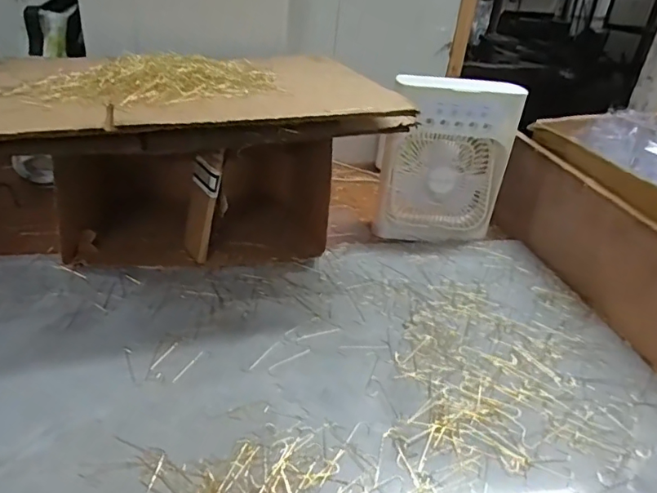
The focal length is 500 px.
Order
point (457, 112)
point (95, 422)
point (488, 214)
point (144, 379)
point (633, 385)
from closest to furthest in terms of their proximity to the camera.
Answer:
point (95, 422), point (144, 379), point (633, 385), point (457, 112), point (488, 214)

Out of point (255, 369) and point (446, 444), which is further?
point (255, 369)

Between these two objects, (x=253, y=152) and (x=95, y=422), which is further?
(x=253, y=152)

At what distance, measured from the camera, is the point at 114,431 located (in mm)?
455

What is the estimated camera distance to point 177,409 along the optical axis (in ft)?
1.585

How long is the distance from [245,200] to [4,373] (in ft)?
1.546

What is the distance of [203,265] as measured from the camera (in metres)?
0.700

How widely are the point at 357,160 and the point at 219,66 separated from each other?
0.557 metres

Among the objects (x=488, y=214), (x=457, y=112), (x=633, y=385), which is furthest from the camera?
(x=488, y=214)

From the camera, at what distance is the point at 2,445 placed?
1.419 feet

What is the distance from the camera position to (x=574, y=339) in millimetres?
642

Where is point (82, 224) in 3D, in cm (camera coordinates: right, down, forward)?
(-34.5, -3.1, 68.1)

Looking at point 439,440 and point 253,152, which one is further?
point 253,152

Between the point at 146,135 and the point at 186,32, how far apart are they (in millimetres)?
453

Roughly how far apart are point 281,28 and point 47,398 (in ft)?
2.300

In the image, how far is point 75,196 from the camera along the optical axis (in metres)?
0.645

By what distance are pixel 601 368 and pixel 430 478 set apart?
28.4 cm

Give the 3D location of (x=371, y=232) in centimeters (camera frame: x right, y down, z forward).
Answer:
(7.4, -2.5, 86.7)

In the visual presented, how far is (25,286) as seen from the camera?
62.1 cm

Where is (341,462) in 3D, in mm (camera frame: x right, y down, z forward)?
(11, 195, 452)

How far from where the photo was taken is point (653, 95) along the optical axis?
4.935 ft

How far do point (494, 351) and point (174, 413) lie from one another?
0.372m

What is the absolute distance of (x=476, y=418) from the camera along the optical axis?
1.682 ft
